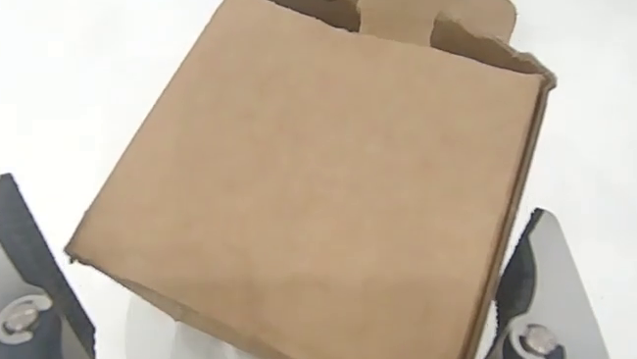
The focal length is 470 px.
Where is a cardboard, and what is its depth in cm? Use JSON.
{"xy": [317, 194], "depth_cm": 9.3}
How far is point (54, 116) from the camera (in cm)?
21.2
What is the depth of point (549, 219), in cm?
10.8
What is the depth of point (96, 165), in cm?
19.8
